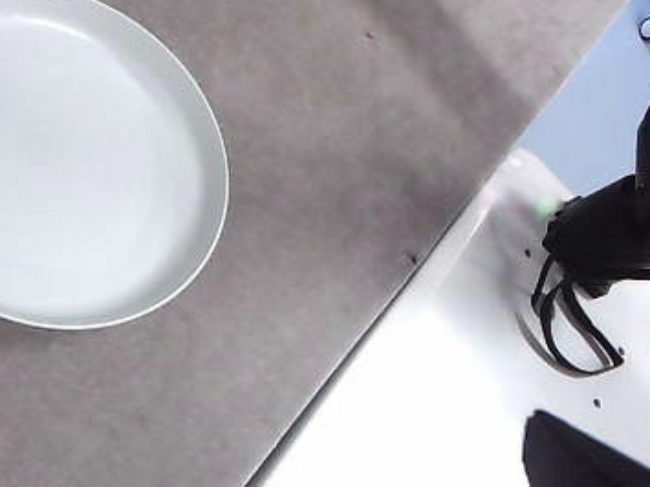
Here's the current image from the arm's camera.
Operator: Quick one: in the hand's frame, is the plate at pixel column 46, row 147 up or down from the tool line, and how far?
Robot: down by 3.4 cm
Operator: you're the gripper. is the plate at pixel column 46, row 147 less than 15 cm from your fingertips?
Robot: no
